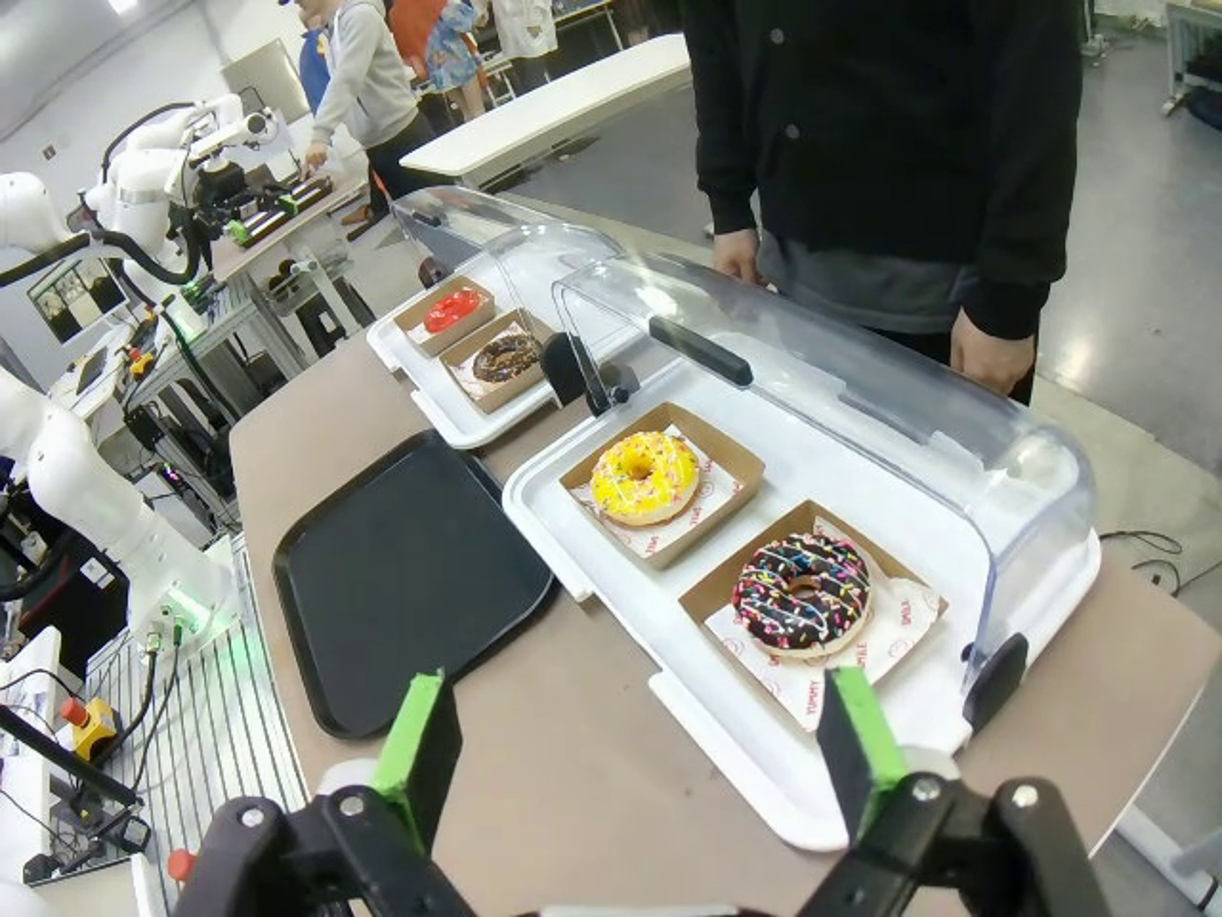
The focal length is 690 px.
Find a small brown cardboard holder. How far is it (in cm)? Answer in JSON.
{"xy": [739, 469], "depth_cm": 56.8}
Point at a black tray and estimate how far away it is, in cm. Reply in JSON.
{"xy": [405, 574], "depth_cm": 65.6}
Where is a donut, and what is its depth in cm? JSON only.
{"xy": [799, 600], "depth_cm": 43.5}
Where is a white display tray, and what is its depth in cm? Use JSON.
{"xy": [749, 736], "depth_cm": 42.3}
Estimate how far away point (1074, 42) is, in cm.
37.6
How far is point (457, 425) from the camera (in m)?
0.786
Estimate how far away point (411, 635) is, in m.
0.594
